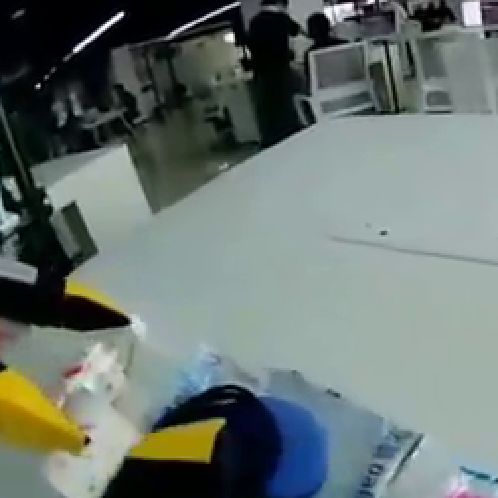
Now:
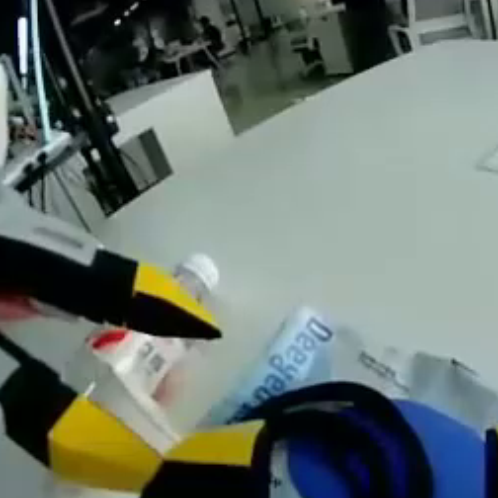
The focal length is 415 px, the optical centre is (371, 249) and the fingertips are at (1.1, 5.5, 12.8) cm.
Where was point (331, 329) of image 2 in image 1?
[220, 356]
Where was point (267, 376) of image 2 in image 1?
[181, 388]
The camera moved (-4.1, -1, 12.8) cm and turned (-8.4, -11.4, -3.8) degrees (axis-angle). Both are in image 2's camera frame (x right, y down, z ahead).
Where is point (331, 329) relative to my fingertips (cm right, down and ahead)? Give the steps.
In image 1: (220, 356)
Lens distortion: too large to triangulate
Depth by eye ≈ 23.2 cm
Right of the camera = (x − centre x) × depth ÷ focal length = (331 − 371) × 23.2 ÷ 415 = -2.2 cm
Down from the camera = (y − centre y) × depth ÷ focal length = (329 − 249) × 23.2 ÷ 415 = 4.5 cm
Offset = (right, down, depth) − fingertips = (-2.2, 4.5, 23.2) − (1.1, 5.5, 12.8) = (-3.3, -1.0, 10.4) cm
Between the fingers? no
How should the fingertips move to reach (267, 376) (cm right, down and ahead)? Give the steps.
In image 1: (181, 388)
Lens distortion: too large to triangulate
Depth by eye ≈ 21.3 cm
Right of the camera ≈ -5.6 cm
Down from the camera ≈ 6.9 cm
Offset = (right, down, depth) − fingertips = (-5.6, 6.9, 21.3) − (1.1, 5.5, 12.8) = (-6.7, 1.4, 8.5) cm
Between the fingers? no
